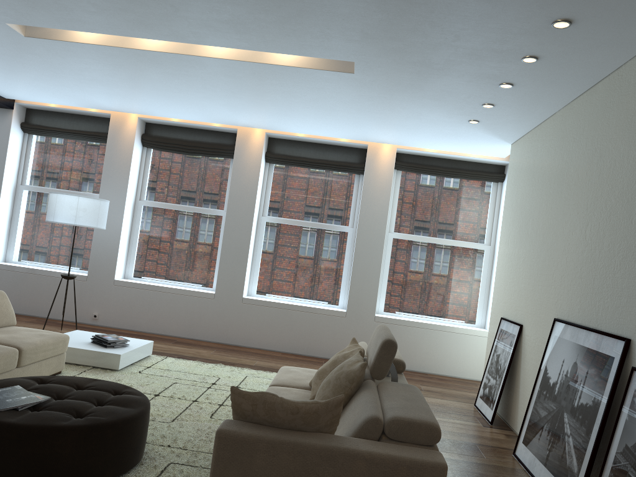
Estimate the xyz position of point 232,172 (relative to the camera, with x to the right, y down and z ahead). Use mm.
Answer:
(-1196, -927, 7716)

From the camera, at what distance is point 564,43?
3654mm

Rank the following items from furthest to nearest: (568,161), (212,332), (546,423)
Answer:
1. (212,332)
2. (568,161)
3. (546,423)

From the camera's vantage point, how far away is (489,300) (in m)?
7.72

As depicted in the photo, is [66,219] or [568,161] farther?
[66,219]

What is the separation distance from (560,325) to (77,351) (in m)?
4.38

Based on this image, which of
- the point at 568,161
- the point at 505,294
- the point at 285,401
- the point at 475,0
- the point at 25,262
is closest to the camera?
the point at 285,401

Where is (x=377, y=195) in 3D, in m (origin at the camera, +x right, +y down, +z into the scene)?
(0.83, -0.59, 7.58)

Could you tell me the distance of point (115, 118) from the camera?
7.84m

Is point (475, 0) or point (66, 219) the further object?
point (66, 219)

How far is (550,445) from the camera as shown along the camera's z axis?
3.85 metres

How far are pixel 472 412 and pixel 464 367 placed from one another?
1805 mm

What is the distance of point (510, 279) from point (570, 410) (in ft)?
7.54

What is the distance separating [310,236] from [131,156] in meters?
2.78

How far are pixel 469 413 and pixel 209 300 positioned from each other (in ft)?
12.4

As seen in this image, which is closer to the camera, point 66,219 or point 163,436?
point 163,436

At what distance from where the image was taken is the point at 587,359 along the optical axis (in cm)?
371

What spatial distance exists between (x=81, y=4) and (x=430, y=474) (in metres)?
3.93

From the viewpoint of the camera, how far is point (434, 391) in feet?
21.0

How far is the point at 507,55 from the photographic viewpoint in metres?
3.98

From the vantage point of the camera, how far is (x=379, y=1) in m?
3.42

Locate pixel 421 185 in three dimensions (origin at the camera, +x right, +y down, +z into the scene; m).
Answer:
(1.49, -0.76, 7.93)

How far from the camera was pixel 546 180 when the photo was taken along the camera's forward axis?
203 inches
